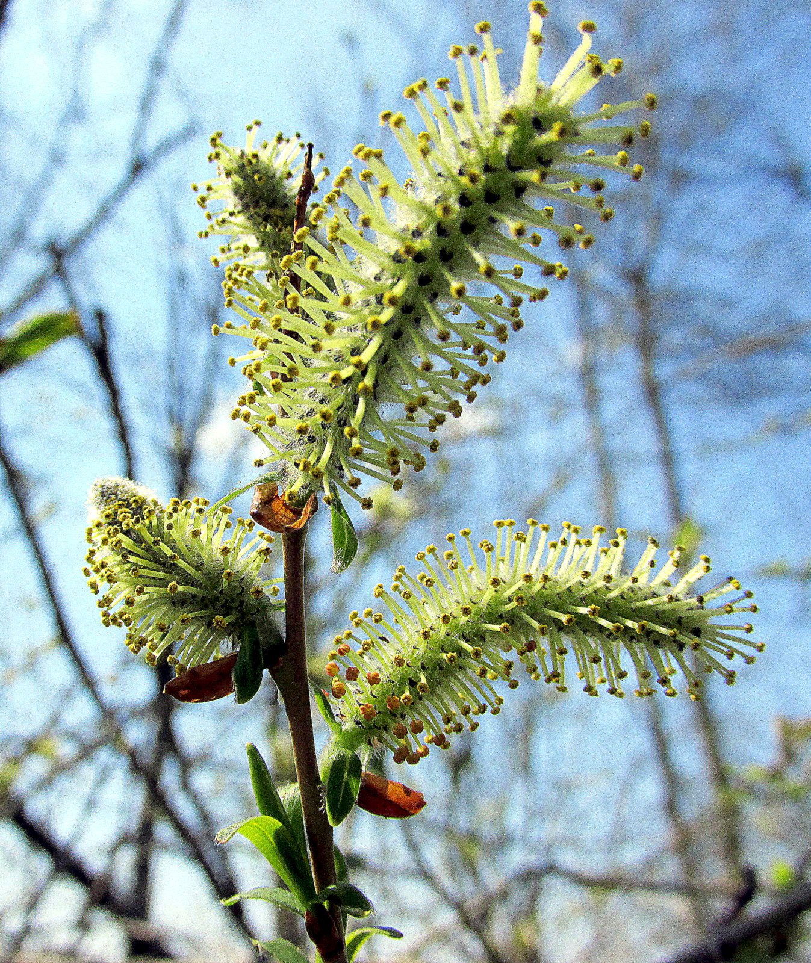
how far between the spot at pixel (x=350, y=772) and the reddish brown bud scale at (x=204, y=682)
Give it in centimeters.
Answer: 1.6
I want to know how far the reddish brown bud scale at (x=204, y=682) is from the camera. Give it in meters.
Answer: 0.109
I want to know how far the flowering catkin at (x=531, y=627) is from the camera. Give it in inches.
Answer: 4.5
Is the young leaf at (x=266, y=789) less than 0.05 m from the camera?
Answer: nope
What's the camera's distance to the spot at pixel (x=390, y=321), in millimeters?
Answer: 102
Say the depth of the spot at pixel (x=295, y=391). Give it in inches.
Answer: 4.2
